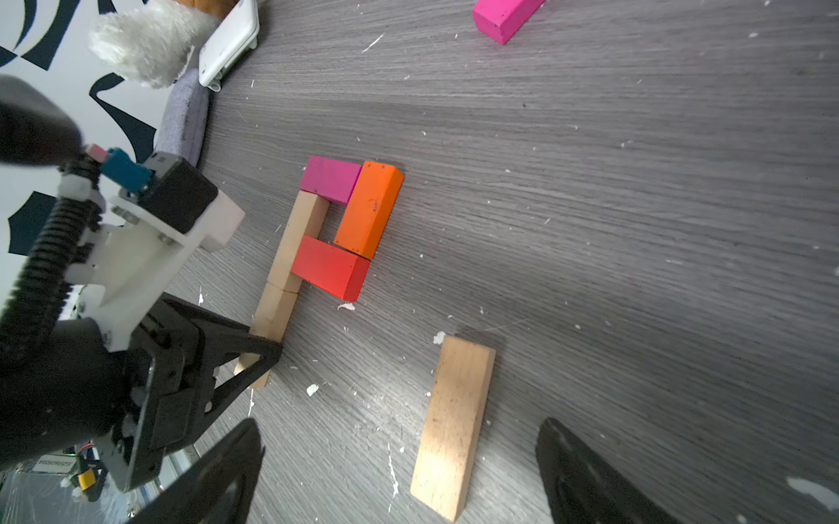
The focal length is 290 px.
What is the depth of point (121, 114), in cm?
50.6
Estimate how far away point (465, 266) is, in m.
0.170
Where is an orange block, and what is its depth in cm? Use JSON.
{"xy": [368, 208], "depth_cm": 19.8}
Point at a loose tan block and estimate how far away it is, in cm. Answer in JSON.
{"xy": [453, 427], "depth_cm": 14.0}
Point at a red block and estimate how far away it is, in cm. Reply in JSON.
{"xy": [331, 268], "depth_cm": 20.5}
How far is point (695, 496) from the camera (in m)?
0.106
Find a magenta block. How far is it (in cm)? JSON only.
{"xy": [331, 179], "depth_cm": 22.5}
